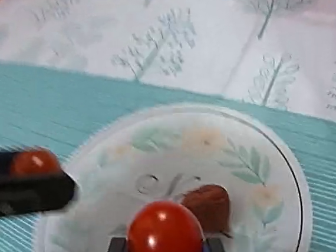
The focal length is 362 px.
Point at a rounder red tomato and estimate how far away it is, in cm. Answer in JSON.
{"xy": [165, 241], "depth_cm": 11.2}
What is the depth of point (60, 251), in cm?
25.1
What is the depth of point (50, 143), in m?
0.323
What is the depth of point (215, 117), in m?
0.290
